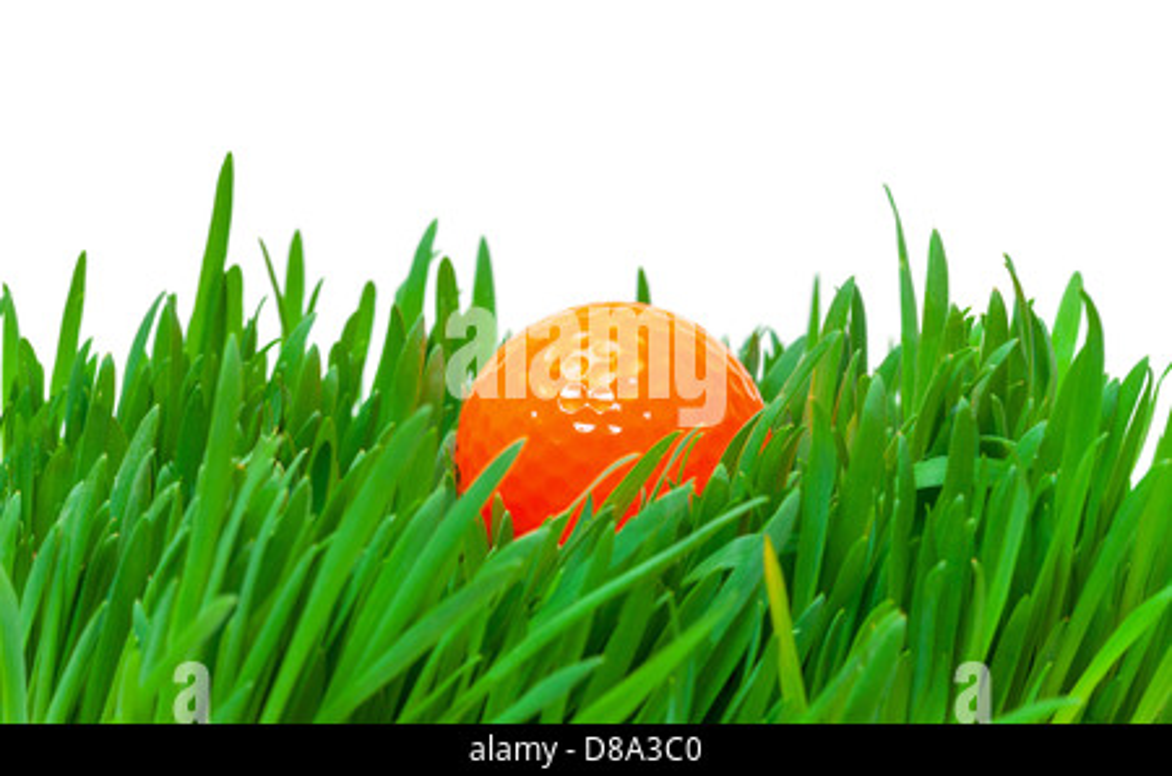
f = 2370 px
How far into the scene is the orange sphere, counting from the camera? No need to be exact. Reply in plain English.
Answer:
Looking through the camera, the orange sphere is about 33 centimetres away.
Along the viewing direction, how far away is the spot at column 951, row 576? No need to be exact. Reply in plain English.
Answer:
The distance between the lens and the spot at column 951, row 576 is 28 centimetres.
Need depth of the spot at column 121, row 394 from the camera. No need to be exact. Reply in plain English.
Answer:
From the lens, the spot at column 121, row 394 is about 35 centimetres away.
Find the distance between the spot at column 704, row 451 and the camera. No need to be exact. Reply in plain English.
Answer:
The z-distance from the camera to the spot at column 704, row 451 is 32 centimetres.
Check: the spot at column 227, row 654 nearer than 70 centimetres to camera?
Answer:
yes
